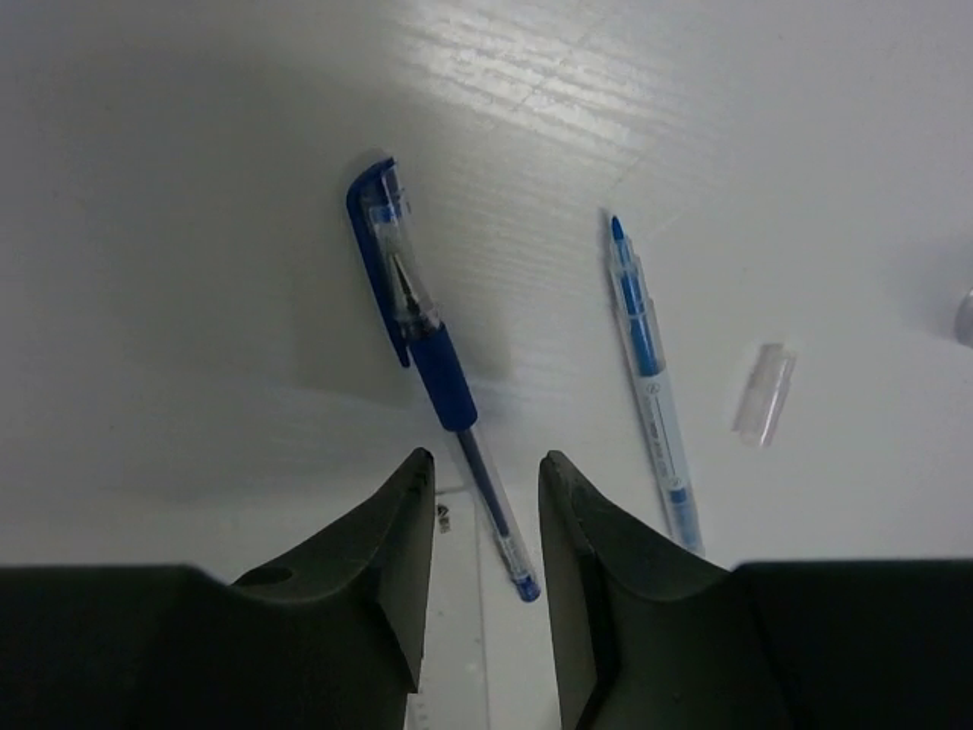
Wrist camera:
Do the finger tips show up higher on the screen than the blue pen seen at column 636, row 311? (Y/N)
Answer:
N.
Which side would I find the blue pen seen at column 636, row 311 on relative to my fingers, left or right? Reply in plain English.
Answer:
The lateral correction needed for the blue pen seen at column 636, row 311 is to the right.
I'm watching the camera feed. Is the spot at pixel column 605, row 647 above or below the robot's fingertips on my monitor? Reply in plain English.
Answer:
In the image, the spot at pixel column 605, row 647 is below the robot's fingertips.
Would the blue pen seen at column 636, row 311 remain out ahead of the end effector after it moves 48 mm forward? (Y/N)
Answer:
N.
